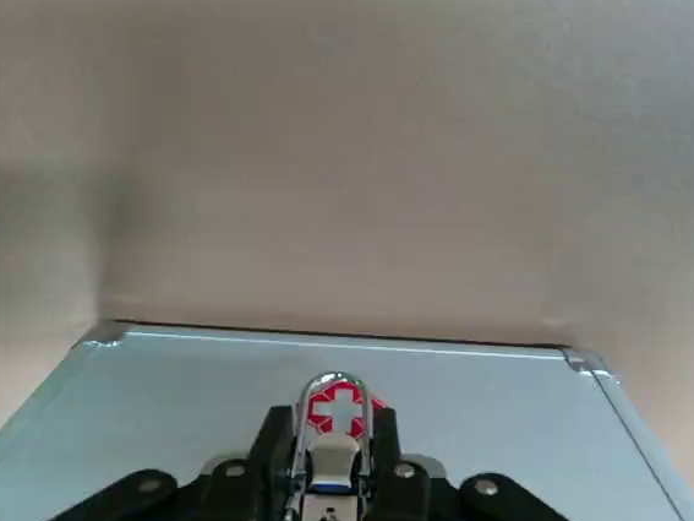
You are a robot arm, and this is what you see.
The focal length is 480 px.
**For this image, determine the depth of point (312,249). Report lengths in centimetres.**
about 21.1 cm

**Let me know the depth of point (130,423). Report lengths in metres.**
about 0.172 m

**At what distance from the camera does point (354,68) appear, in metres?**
about 0.176 m

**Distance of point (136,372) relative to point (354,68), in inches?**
about 5.9 in

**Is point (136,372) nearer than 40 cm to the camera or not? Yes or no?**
yes

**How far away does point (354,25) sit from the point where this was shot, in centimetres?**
about 17.0 cm

